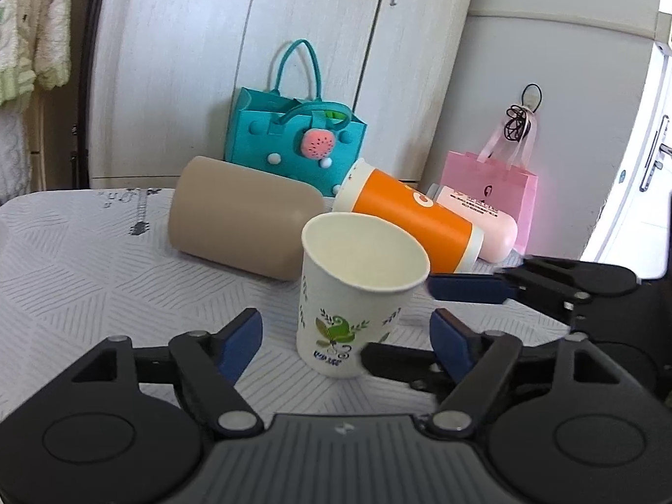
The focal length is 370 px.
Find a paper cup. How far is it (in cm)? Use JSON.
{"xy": [353, 305], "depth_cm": 16.6}
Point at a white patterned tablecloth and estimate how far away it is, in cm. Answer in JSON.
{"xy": [59, 280], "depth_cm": 19.5}
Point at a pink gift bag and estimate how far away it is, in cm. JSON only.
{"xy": [499, 187], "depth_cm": 89.8}
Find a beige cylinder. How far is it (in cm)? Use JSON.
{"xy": [240, 217], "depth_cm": 24.0}
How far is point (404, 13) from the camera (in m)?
0.919
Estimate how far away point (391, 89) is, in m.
1.032
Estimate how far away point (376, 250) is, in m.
0.214
